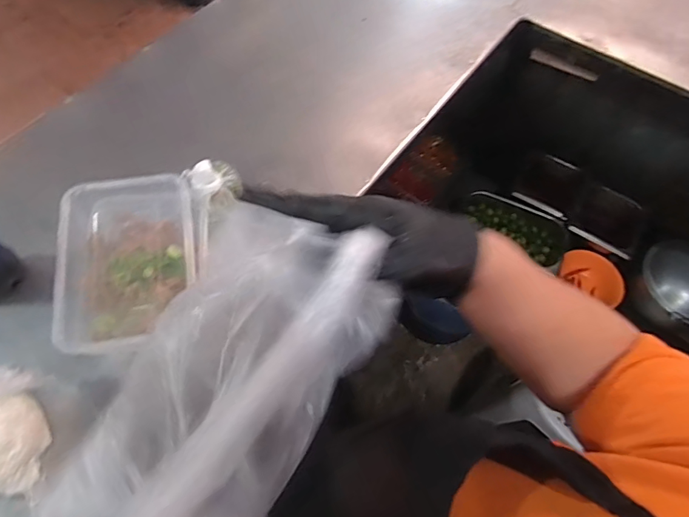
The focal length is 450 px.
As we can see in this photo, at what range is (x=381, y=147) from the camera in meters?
0.600

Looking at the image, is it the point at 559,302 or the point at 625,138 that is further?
the point at 625,138

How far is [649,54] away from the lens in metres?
0.713

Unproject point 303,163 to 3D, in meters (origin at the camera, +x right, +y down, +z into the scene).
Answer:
(-0.057, -0.132, 0.619)

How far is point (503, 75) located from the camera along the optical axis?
44.60 inches

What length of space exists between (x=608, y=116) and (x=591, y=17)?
46.0 cm

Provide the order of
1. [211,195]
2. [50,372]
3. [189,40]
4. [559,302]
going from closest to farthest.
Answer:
[559,302], [50,372], [211,195], [189,40]

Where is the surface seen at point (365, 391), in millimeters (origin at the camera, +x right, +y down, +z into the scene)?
(70, 447, 1503)

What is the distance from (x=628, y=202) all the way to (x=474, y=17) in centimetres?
67.0

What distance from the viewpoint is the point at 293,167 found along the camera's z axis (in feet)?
2.025

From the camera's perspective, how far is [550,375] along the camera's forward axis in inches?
13.69

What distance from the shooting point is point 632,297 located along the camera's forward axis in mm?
1038

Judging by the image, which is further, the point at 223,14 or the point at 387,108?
the point at 223,14

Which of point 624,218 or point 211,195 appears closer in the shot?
point 211,195

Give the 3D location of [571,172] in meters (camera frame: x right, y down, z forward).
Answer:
(0.589, -0.224, 1.157)

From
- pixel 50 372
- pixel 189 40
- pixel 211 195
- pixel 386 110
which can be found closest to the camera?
pixel 50 372

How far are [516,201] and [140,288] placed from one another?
95.6 centimetres

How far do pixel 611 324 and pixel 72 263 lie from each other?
470 millimetres

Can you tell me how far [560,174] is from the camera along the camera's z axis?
1165mm

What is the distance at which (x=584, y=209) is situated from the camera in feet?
3.785

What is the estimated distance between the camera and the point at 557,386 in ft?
1.145

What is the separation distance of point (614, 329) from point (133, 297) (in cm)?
41.3

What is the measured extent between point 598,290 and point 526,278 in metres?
0.924
